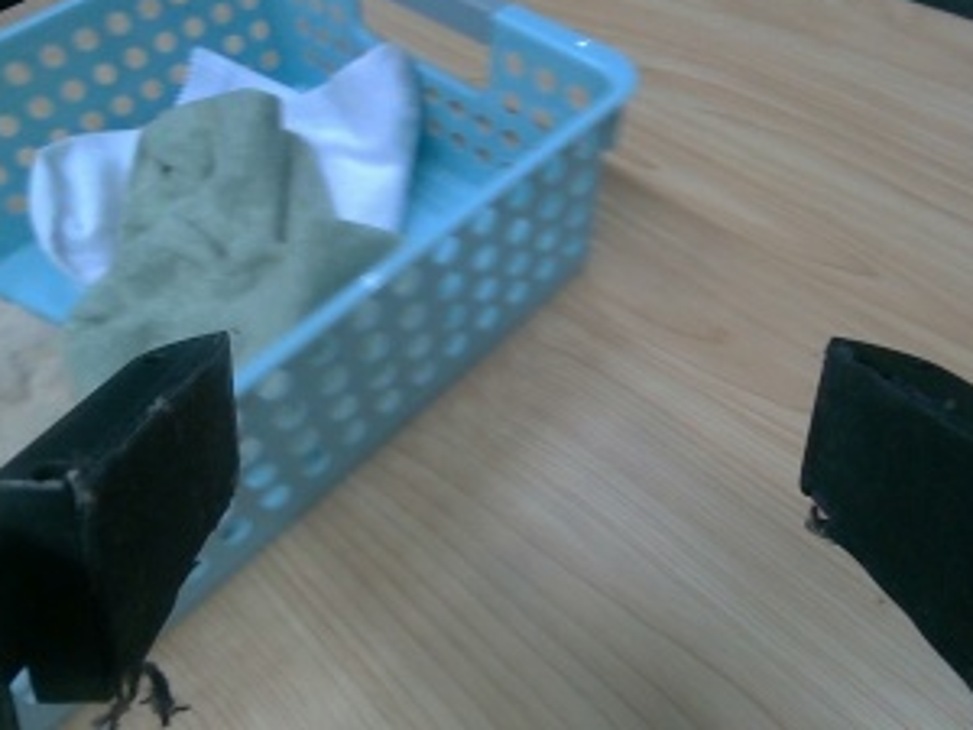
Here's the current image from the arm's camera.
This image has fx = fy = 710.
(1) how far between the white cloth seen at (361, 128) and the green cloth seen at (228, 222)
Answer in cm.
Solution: ~6.6 cm
